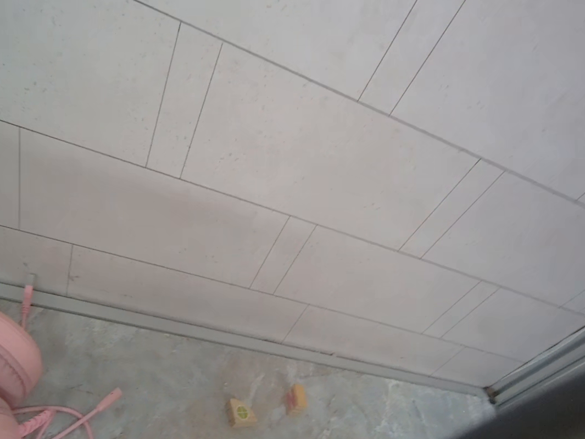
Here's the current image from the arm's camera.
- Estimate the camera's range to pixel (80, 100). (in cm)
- Depth: 32.9 cm.
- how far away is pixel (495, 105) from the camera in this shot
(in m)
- 0.421 m or so.
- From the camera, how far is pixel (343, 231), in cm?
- Close to 48.1 cm.
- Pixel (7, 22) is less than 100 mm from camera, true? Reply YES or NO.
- NO.
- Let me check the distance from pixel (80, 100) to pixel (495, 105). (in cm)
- roughly 39.6 cm
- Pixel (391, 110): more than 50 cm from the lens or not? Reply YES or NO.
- NO.
